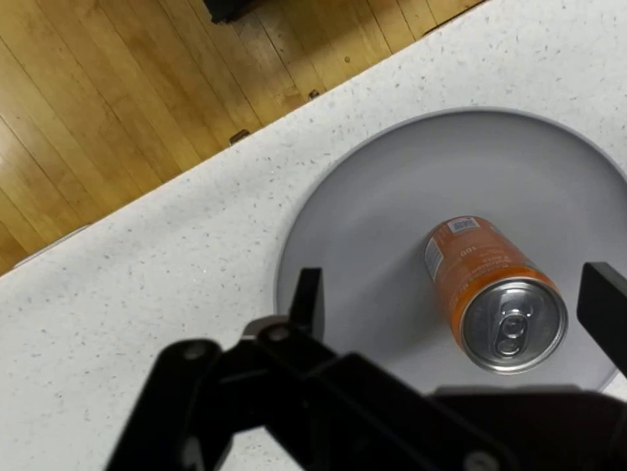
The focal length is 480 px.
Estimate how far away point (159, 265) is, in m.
0.322
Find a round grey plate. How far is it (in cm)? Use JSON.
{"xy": [492, 164], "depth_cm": 31.1}
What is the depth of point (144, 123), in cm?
111.7
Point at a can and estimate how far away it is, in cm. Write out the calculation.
Pixel: (504, 309)
Endpoints: (452, 332), (527, 257)
Span in pixels = sqrt((527 - 452)^2 + (332 - 257)^2) = 106 px
Real span: about 5.4 cm
Depth = focal length * real span / span in pixels = 480 * 5.4 / 106 = 24.5 cm
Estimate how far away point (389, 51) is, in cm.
108.5
